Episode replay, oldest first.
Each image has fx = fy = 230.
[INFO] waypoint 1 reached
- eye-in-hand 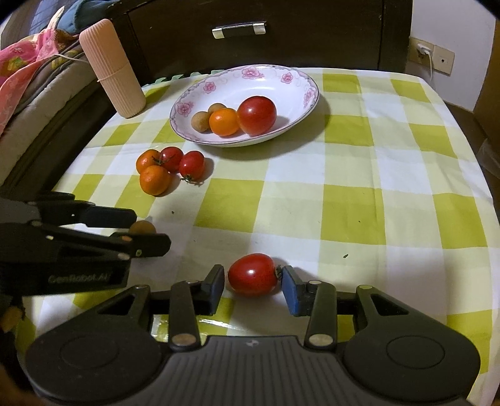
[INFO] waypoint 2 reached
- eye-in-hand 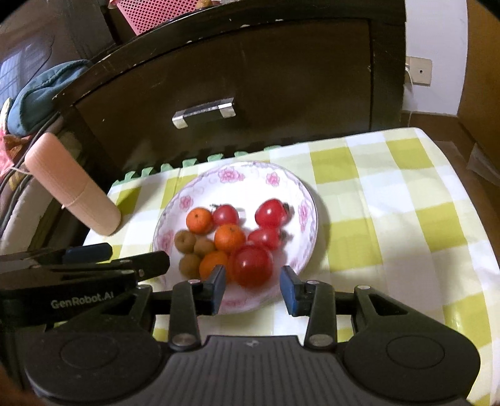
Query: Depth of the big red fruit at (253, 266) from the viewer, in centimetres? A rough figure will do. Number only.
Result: 20
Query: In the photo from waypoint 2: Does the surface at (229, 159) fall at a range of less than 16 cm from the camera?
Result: no
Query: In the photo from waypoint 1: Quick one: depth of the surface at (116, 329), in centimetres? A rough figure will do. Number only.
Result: 6
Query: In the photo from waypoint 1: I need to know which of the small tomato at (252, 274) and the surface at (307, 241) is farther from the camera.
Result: surface at (307, 241)
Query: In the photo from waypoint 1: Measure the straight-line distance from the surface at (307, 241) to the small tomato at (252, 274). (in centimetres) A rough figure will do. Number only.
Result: 7
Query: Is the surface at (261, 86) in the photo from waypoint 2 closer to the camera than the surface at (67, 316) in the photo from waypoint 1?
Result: no
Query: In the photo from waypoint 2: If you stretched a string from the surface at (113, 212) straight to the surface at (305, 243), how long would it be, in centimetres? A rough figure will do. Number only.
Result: 29
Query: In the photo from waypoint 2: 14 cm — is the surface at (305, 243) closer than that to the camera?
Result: no
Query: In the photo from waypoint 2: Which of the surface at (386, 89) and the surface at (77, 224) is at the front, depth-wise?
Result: surface at (386, 89)
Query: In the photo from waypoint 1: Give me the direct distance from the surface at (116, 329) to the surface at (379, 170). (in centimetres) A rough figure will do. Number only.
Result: 23
